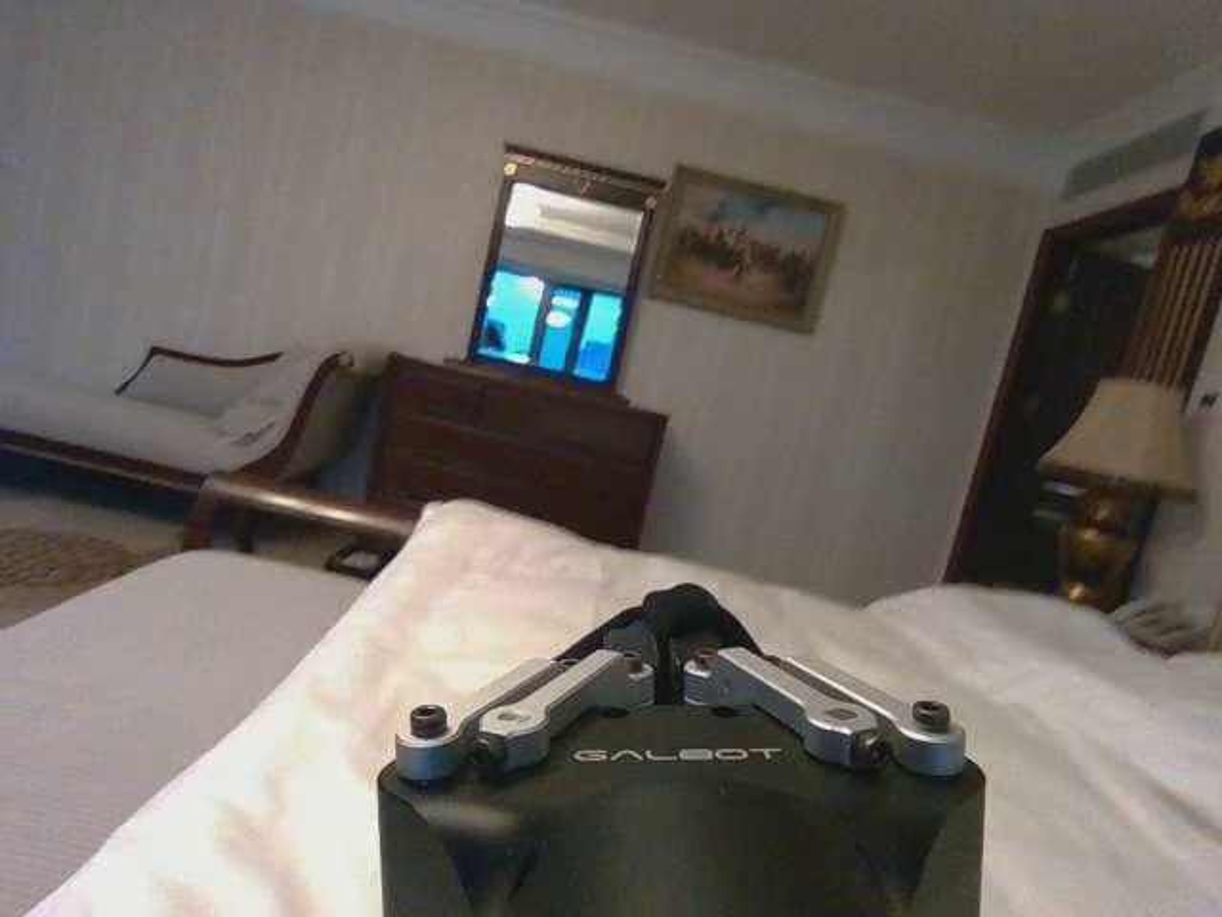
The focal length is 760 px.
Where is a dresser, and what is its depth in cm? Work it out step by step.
Pixel: (562, 457)
Edges: (381, 428), (652, 473)
Span in pixels = √((652 - 381)² + (473 - 428)²) = 275 px
Real span ≈ 108.3 cm
Depth = focal length × real span / span in pixels = 760 × 108.3 / 275 = 299.3 cm
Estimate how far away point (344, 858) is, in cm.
49.1
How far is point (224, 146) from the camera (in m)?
3.224
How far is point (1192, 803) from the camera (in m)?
0.882
